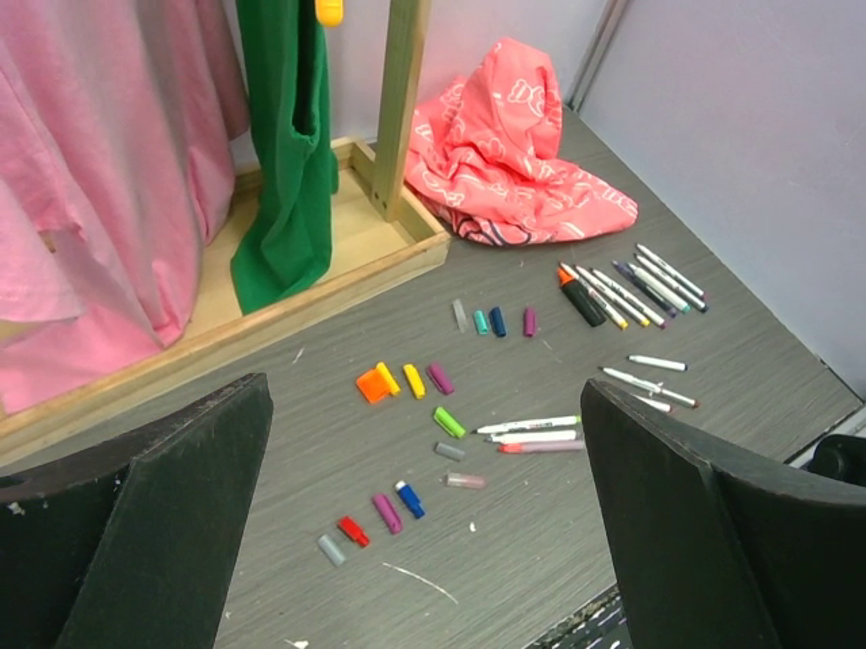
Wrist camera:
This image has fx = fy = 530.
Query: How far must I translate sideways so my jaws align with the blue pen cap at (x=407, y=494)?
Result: 24 mm to the left
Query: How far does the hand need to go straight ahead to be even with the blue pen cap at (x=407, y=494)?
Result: 127 mm
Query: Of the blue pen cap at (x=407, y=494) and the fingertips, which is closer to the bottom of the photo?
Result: the blue pen cap at (x=407, y=494)
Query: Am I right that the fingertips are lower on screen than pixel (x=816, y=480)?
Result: no
